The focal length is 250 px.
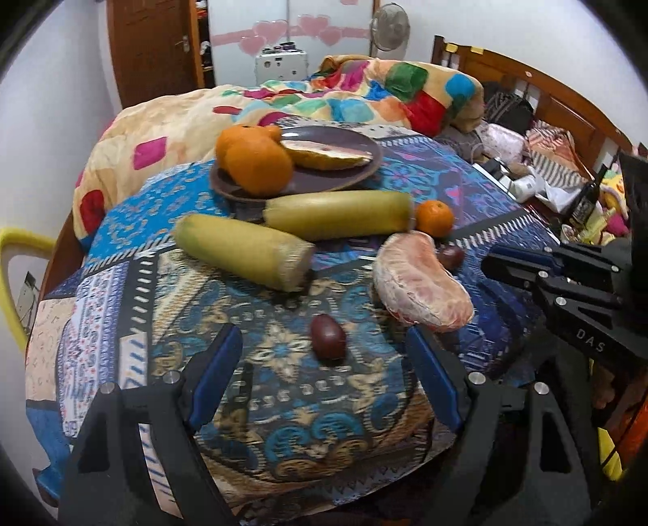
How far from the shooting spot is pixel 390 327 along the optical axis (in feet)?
0.464

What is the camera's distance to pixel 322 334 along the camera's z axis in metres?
0.127

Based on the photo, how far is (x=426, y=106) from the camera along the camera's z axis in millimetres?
559

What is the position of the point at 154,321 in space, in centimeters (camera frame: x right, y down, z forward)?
(-12.1, 4.3, 14.4)

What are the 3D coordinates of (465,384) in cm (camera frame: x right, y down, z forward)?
(4.7, 4.2, 6.7)

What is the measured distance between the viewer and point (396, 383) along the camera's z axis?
117mm

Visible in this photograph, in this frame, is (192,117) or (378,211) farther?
(192,117)

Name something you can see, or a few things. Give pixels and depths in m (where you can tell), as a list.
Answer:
- peeled pink pomelo segment [421, 283]: 0.129 m
- brown plate [344, 140]: 0.295 m
- yellow chair [12, 275]
- pomelo slice [324, 156]: 0.233 m
- colourful blanket [365, 93]

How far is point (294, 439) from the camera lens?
99mm

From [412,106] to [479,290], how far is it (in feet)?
2.151

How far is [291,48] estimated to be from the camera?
1.269 meters

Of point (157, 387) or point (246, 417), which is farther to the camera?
point (246, 417)

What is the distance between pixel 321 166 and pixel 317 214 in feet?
0.304

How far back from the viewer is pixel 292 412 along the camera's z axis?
0.108m

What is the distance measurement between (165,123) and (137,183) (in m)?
0.209

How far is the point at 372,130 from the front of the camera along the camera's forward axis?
33.8 cm

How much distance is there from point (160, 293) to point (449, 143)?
79.4cm

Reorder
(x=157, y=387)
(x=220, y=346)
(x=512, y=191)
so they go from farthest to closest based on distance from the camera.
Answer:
(x=512, y=191)
(x=220, y=346)
(x=157, y=387)
